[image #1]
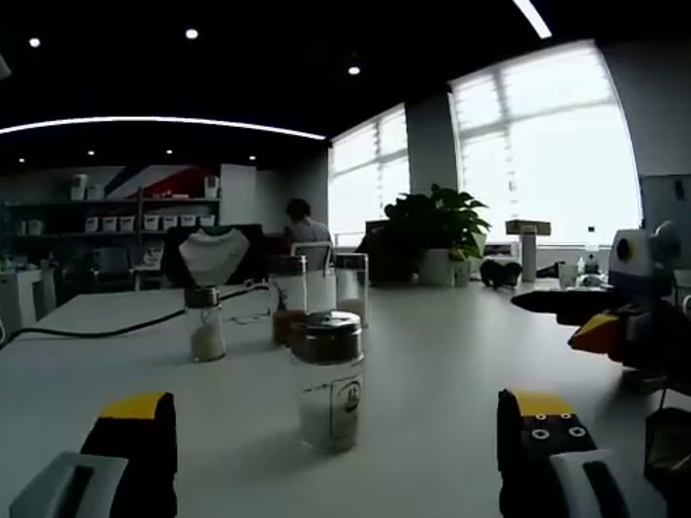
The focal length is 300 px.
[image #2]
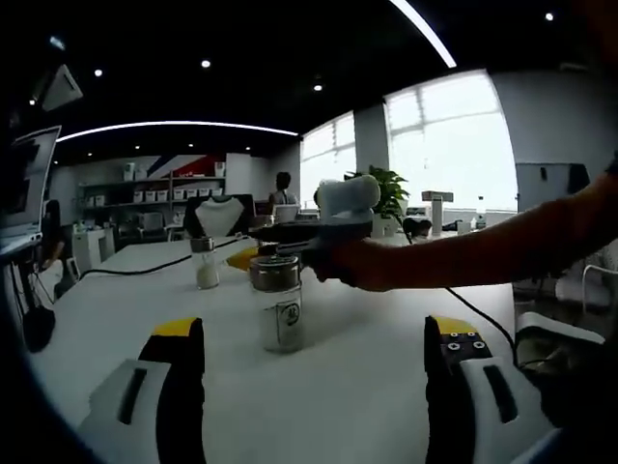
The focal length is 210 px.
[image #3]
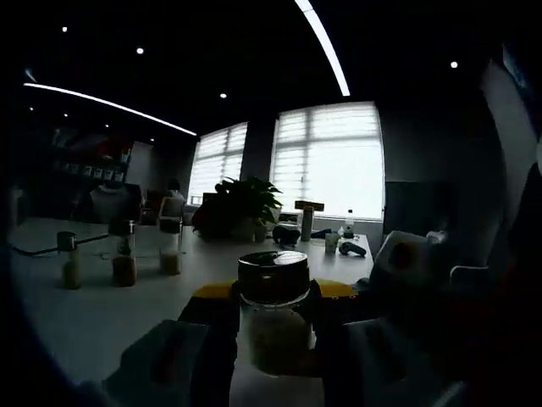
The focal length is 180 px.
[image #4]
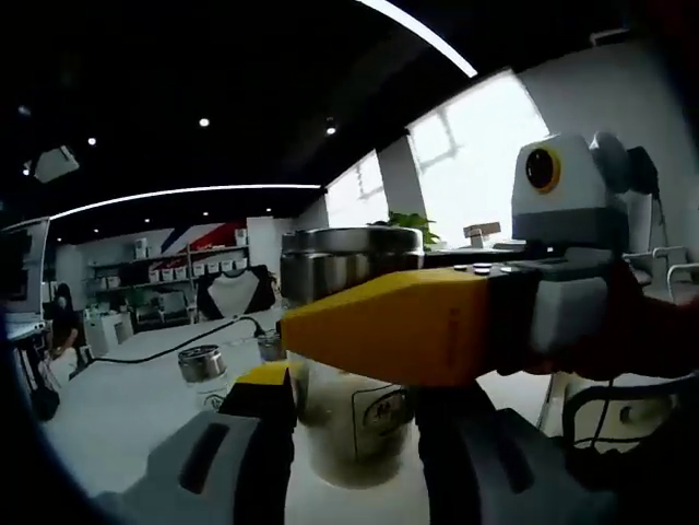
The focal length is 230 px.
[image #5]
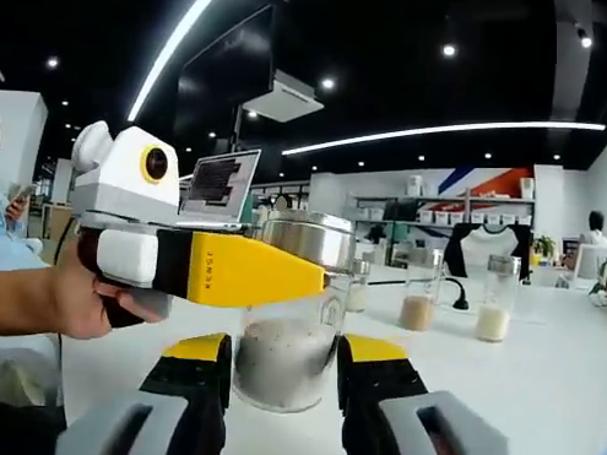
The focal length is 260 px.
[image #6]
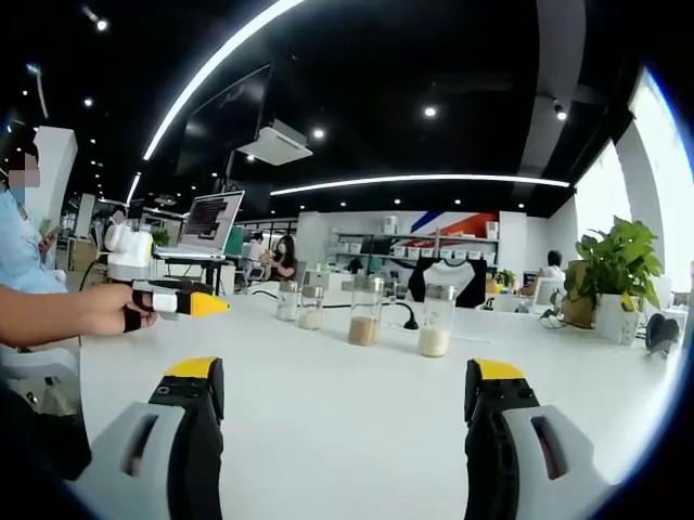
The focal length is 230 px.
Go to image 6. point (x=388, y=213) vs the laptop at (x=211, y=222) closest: laptop at (x=211, y=222)
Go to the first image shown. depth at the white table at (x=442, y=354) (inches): 13.4
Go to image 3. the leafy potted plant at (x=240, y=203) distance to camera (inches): 37.5
